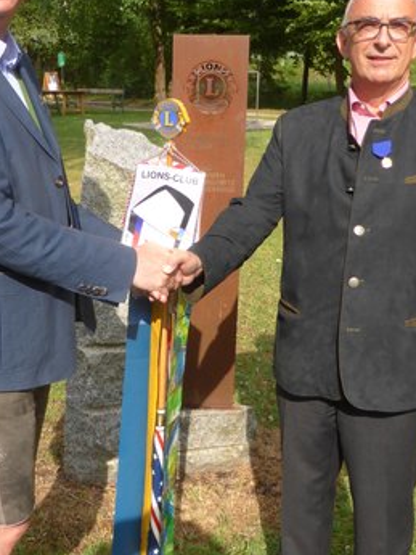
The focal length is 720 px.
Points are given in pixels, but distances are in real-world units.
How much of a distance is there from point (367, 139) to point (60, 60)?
34.5m

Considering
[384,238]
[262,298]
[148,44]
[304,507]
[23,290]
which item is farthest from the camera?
[148,44]

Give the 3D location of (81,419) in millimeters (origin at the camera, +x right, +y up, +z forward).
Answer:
(-705, -780, 3993)

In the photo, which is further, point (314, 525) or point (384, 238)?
point (314, 525)

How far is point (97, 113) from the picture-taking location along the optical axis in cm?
3070

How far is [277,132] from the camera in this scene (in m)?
2.78

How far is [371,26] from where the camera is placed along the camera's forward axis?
7.78 feet

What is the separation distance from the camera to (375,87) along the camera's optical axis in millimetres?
2506

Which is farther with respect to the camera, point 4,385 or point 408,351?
point 408,351

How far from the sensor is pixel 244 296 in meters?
7.41

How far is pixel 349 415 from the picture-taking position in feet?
8.96

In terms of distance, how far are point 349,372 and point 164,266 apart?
779 millimetres

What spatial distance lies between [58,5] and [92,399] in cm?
3003

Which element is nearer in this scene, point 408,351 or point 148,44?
point 408,351

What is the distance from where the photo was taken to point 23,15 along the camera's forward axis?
3339 cm

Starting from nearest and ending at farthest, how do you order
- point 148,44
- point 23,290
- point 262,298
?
point 23,290 < point 262,298 < point 148,44

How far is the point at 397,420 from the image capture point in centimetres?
267

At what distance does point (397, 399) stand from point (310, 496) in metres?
0.64

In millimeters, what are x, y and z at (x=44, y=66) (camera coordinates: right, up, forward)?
(-9817, 12623, 42301)

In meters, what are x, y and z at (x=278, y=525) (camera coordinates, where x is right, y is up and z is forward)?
(0.36, -1.28, 3.84)

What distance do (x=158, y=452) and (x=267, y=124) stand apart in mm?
24289

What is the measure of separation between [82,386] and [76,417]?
199 millimetres

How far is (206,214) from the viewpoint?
160 inches
